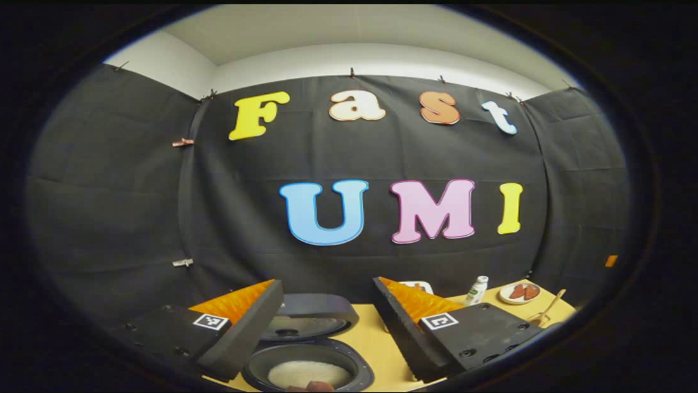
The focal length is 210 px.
What's the depth to pixel (442, 81)? Answer: 767 mm
What's the depth to pixel (285, 181)? Answer: 755 mm
What's the depth to pixel (311, 218)? Answer: 748 mm
What's the depth to pixel (399, 75)? Answer: 800 mm
What's the depth to pixel (306, 64)? Answer: 828 mm
What's the depth to pixel (487, 220)? Answer: 715 mm
